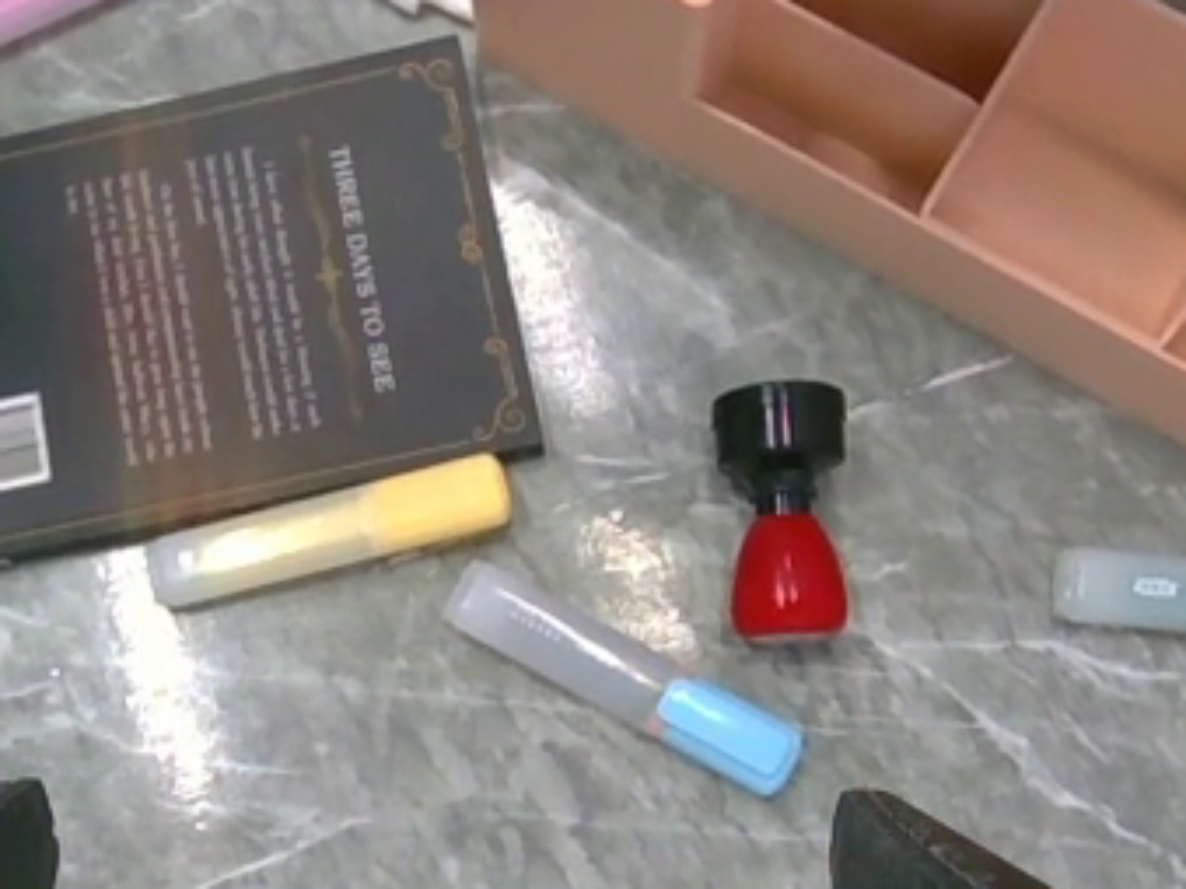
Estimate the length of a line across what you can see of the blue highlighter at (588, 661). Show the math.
True size ~ 11.6 cm
Opposite edges: (457, 592), (791, 768)
Apparent size = sqrt((791 - 457)**2 + (768 - 592)**2) = 378 px
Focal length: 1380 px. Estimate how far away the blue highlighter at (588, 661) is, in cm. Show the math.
Distance = focal length * true size / apparent size = 1380 * 11.6 / 378 = 42.3 cm
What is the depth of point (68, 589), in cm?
45.6
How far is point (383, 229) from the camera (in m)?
0.456
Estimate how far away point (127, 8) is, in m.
0.488
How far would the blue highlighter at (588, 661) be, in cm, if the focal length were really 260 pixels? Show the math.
Distance = focal length * true size / apparent size = 260 * 11.6 / 378 = 8.0 cm
